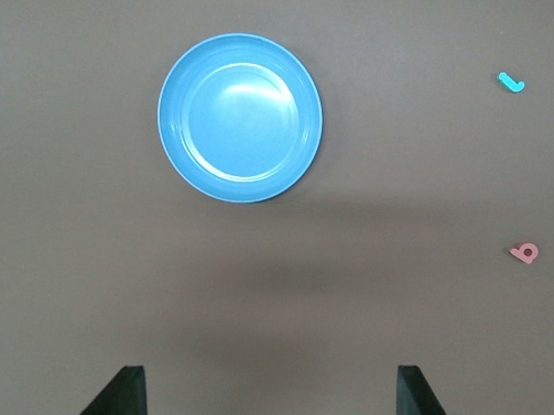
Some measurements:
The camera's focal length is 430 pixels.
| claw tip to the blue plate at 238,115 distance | 41 cm. |
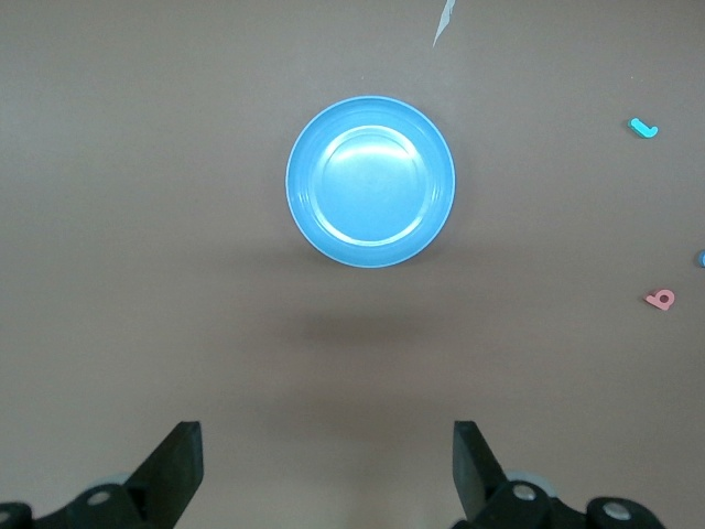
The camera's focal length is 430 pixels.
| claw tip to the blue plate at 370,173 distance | 39 cm. |
